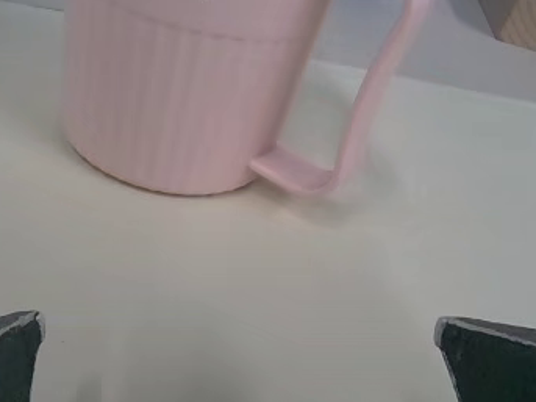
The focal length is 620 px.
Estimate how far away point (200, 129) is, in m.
0.18
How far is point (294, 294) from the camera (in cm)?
17.5
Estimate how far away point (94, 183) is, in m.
0.19
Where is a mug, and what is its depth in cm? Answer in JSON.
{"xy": [194, 39], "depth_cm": 15.8}
